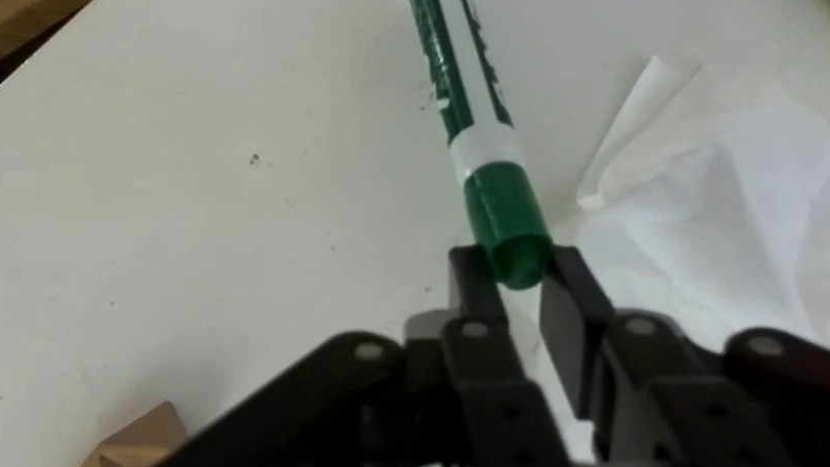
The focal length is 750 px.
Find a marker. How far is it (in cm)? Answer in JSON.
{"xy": [505, 214], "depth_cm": 17.0}
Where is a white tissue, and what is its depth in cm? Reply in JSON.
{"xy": [759, 227], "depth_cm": 20.3}
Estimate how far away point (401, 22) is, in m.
0.236
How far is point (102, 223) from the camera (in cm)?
22.8
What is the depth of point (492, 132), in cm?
18.5
